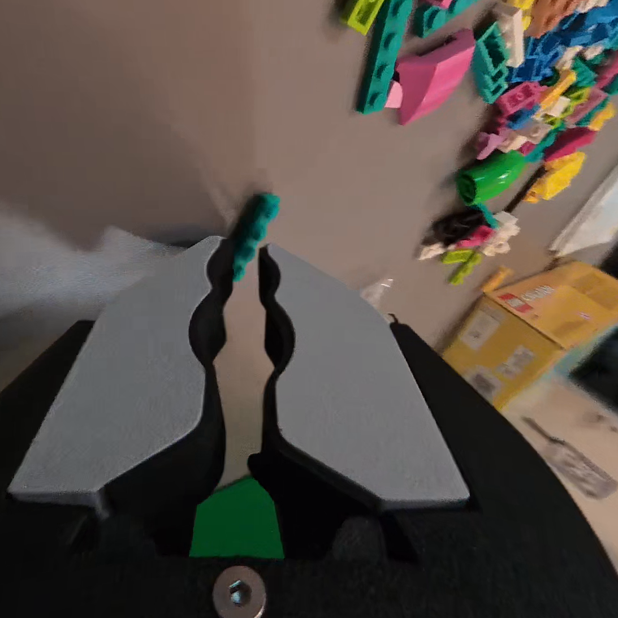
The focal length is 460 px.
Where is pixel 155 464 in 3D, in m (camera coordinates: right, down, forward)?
(-0.023, 0.023, 0.066)

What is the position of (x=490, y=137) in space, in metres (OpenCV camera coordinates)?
(0.071, -0.071, 0.194)

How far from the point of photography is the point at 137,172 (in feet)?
0.342

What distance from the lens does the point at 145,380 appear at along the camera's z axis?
0.078 meters

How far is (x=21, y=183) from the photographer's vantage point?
3.46 inches

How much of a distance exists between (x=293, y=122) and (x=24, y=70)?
7.1 centimetres

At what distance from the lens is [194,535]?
254mm

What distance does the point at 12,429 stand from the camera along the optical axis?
2.62 inches

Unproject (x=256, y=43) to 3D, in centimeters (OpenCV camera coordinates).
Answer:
(-1.3, -6.3, 10.3)

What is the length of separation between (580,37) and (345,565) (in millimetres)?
204

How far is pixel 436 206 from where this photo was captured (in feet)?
0.718

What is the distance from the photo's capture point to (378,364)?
0.088 metres

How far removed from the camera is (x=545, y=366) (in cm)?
34.8

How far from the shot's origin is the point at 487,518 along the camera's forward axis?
6.7cm
